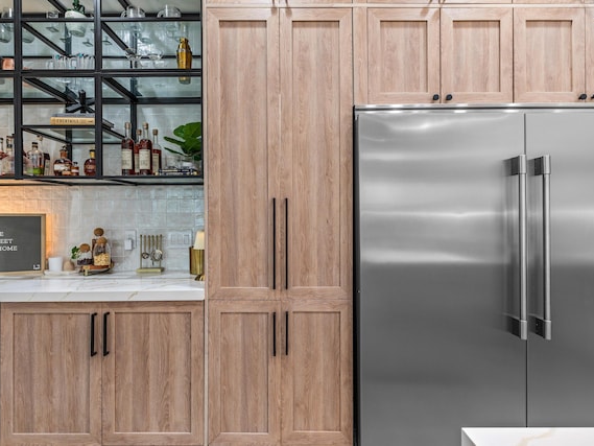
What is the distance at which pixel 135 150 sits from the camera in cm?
220

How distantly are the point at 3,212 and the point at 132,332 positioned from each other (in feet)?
4.31

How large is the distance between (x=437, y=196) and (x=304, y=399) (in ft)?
3.66

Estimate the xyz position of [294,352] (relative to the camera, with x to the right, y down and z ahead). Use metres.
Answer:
(-0.01, 0.61, 1.90)

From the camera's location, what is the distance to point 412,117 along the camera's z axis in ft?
5.88

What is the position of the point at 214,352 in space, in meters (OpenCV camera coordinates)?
(-0.39, 0.61, 1.89)

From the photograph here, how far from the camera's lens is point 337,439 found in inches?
74.9

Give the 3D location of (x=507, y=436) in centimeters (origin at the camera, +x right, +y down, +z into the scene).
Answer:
(41, 42, 81)

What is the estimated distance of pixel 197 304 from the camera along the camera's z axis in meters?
1.89

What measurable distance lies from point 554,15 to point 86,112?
8.00 feet

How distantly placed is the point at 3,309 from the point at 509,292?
2.30 metres

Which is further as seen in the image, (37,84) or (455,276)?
(37,84)

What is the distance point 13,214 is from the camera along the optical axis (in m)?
2.41

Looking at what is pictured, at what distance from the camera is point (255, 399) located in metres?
1.89

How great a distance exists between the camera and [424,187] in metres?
1.79

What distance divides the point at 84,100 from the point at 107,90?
16cm

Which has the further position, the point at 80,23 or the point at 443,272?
the point at 80,23

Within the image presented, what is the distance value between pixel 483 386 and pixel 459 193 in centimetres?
86

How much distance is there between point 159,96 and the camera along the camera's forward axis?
2423mm

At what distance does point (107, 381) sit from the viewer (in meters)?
1.86
